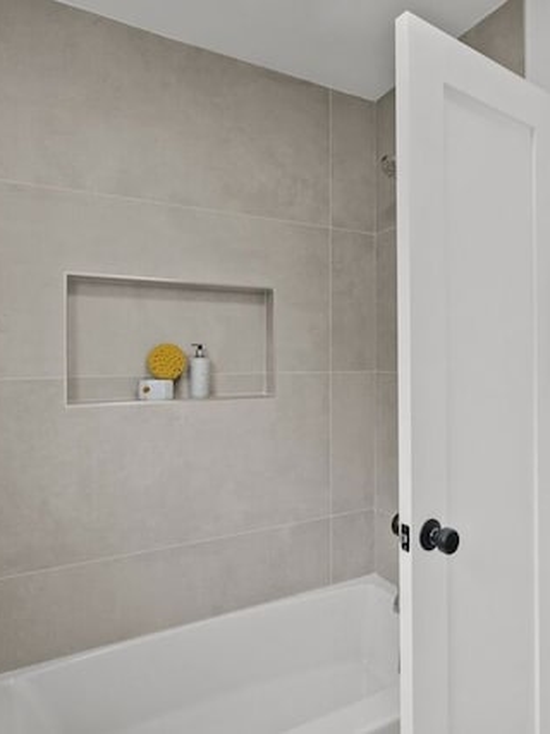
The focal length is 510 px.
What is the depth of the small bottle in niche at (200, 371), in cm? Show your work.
Edges: (200, 343), (200, 399)
True size ≈ 20.3 cm
Size in the image = 399 - 343 = 56 px
Distance from the camera = focal length × true size / size in the image = 510 × 20.3 / 56 = 184.9 cm
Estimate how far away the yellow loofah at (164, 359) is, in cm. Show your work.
Edges: (145, 362), (188, 362)
True size ≈ 15.3 cm
Size in the image = 188 - 145 = 43 px
Distance from the camera = focal length × true size / size in the image = 510 × 15.3 / 43 = 181.5 cm
